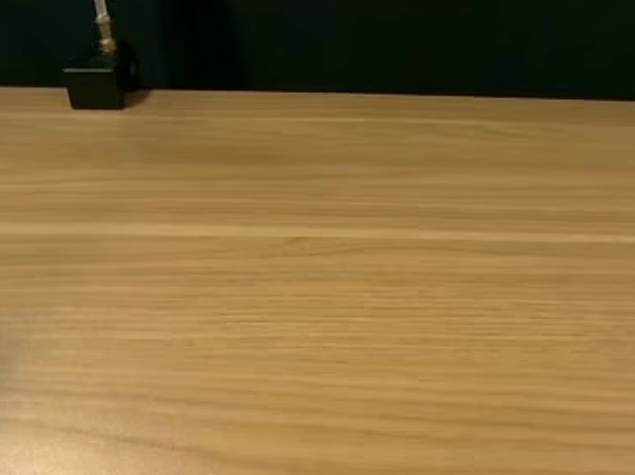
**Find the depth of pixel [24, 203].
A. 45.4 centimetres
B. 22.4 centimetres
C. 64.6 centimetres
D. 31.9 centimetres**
A. 45.4 centimetres

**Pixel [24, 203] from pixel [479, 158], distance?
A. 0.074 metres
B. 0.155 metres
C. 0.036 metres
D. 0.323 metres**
D. 0.323 metres

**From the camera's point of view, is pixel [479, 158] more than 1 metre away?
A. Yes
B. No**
B. No

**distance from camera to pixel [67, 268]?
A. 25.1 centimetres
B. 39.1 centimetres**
B. 39.1 centimetres

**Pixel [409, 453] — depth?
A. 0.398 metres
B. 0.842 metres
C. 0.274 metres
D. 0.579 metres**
C. 0.274 metres

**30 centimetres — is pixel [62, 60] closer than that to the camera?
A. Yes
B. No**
B. No

